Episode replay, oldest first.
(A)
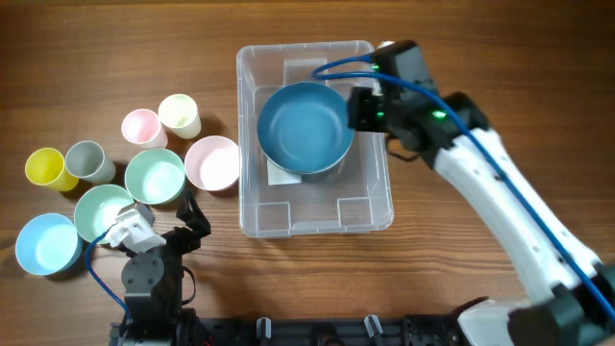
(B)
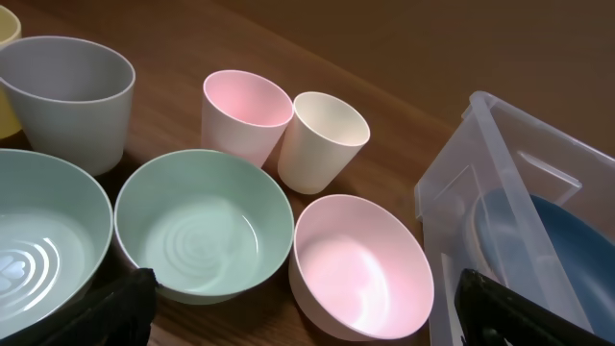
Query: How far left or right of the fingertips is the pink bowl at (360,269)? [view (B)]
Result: Probably 47 millimeters right.
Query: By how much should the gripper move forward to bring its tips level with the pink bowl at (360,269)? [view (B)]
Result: Roughly 144 millimeters ahead of the tips.
